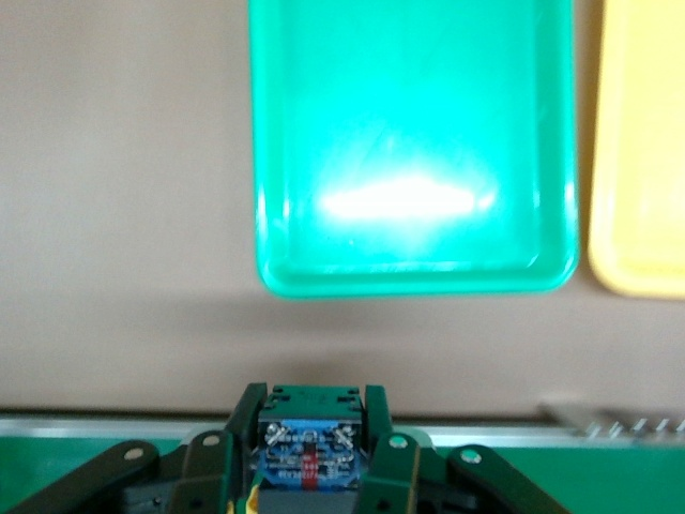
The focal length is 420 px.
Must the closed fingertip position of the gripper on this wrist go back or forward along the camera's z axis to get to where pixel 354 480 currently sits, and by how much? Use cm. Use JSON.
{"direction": "back", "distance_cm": 3.0}

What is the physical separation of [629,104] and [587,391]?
0.24 m

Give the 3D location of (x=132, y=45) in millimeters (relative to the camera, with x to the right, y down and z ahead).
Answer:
(-184, -184, 355)

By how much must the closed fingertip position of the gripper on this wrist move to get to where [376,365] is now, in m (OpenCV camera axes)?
(0.037, 0.031, 0.188)

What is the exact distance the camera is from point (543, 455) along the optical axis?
0.913 feet

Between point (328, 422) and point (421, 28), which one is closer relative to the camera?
point (328, 422)

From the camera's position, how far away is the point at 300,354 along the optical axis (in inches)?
13.95

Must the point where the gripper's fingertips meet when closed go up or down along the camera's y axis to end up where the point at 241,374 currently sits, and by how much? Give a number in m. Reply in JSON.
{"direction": "down", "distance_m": 0.040}

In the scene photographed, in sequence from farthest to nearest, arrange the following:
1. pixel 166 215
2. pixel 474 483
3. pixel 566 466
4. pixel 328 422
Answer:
pixel 166 215 → pixel 566 466 → pixel 328 422 → pixel 474 483

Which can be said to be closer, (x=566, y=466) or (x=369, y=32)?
(x=566, y=466)

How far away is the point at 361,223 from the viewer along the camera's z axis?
348mm

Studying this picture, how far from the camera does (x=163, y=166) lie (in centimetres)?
35.6

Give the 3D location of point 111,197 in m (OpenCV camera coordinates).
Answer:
(-0.204, -0.053, 0.359)

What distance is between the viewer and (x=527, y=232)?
0.34m

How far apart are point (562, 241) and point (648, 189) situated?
0.09m

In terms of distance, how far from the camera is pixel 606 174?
31.2cm

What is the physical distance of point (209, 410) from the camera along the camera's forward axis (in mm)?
359

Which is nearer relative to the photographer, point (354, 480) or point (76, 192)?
point (354, 480)

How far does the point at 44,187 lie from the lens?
36.1 cm

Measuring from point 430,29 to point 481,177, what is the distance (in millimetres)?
130

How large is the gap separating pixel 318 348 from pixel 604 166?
267 millimetres

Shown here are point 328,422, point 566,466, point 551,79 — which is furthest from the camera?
point 551,79

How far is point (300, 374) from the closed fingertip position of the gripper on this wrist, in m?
0.20

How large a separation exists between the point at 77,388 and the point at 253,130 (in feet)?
0.90

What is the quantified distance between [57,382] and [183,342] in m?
0.12

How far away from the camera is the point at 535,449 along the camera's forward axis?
27.9cm

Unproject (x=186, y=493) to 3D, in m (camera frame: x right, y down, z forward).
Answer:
(-0.035, 0.051, 0.090)
